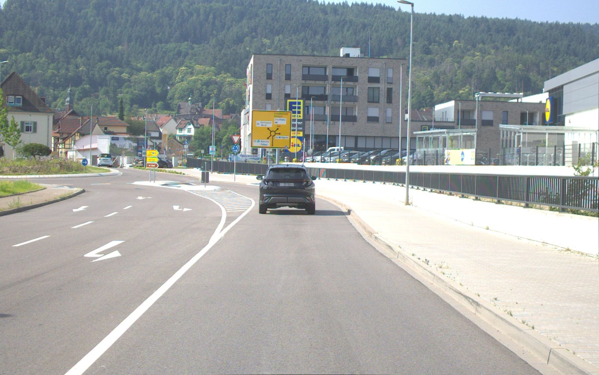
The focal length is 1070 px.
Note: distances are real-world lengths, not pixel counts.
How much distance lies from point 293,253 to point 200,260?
2348 mm

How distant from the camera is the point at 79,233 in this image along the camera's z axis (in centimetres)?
2461

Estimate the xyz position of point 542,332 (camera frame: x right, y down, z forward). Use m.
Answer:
(2.16, 1.30, 9.46)

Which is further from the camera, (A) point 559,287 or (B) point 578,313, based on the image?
(A) point 559,287

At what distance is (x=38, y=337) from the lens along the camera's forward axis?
9.64 m

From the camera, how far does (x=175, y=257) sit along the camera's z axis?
1836 cm

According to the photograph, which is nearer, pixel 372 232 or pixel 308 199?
pixel 372 232

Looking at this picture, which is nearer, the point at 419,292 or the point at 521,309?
the point at 521,309

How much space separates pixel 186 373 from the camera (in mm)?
8031

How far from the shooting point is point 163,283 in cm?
1439

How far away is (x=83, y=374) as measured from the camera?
8066mm

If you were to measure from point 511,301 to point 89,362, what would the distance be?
507 centimetres

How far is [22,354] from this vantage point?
8.89 meters

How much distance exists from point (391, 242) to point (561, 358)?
12708mm

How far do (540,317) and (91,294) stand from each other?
5563 mm

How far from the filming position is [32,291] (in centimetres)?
1325

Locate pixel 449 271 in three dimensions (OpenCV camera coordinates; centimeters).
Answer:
(214, 122, 1503)

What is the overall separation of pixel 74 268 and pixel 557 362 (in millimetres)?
9546

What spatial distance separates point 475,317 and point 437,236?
11.6 metres

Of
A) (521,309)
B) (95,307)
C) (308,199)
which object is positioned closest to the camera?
(521,309)

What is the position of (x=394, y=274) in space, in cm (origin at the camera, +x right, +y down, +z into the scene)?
(143, 133, 1581)

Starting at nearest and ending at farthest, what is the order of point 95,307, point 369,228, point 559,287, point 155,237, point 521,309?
point 521,309 → point 95,307 → point 559,287 → point 155,237 → point 369,228

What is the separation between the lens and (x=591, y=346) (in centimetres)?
873
